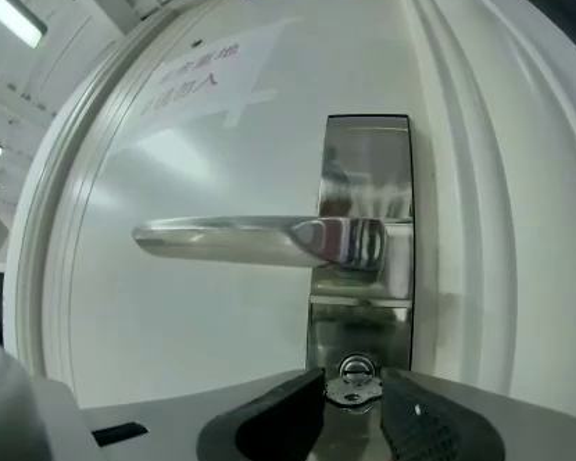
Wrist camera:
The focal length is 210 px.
viewer distance to the spot at pixel 251,99 = 22.9 cm
sensor-to-spot at pixel 283,289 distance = 14.3 cm
small silver key in view = yes
the lever handle at pixel 231,240 distance from viewpoint = 9.5 cm
steel lock plate pixel = 367,179
